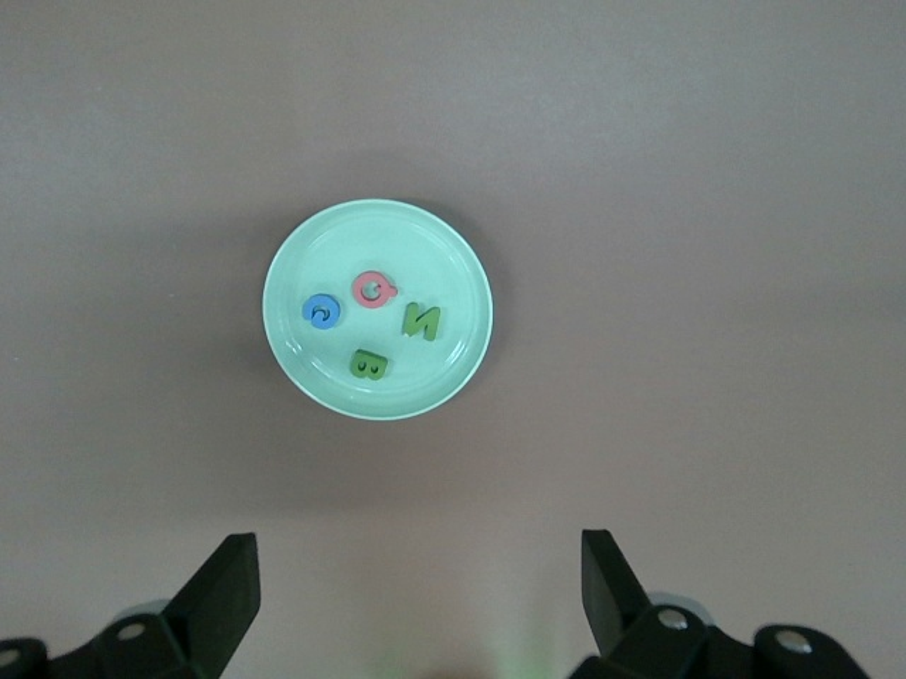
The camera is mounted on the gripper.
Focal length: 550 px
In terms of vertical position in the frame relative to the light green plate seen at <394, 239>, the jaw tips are further down.
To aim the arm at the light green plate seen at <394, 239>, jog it 0.040 m to the left and 0.111 m up.
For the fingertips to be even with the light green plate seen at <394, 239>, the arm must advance 0.325 m.
